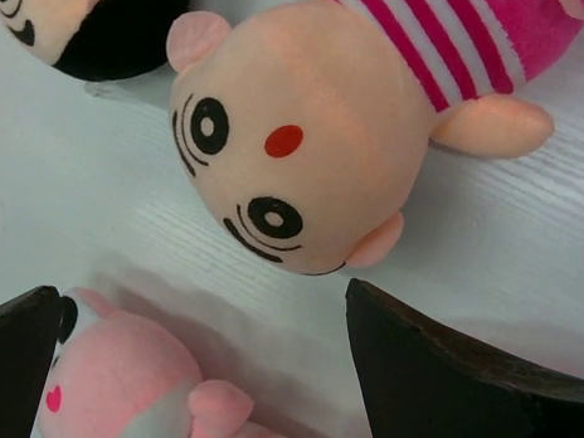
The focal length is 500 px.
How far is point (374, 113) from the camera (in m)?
0.171
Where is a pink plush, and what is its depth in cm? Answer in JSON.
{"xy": [307, 110], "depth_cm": 17.2}
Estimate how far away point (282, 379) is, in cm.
28.8
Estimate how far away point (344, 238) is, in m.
0.190
